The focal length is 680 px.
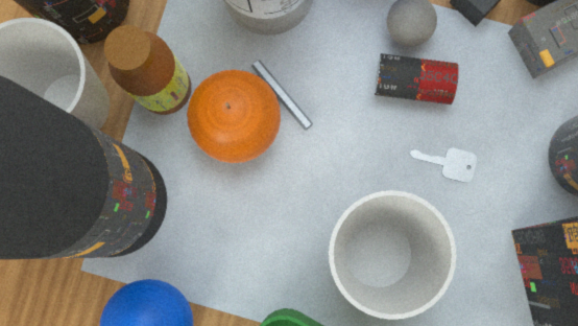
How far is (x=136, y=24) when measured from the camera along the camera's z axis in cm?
57.0

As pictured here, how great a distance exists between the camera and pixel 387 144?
0.55 metres

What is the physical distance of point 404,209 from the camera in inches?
18.65

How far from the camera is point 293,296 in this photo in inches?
21.02

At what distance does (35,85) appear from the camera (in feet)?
1.79

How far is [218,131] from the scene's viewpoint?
0.49 metres

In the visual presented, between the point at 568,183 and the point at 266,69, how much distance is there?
0.826 ft

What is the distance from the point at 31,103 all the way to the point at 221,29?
268 mm

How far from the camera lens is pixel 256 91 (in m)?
0.50

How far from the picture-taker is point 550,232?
445 millimetres

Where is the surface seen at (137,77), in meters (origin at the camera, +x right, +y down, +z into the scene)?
(-0.102, -0.057, 0.467)

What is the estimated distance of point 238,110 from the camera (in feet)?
1.60

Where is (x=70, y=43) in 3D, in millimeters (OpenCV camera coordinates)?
(-150, -82, 477)

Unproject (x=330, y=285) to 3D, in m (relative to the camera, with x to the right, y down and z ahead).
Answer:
(0.032, 0.096, 0.534)
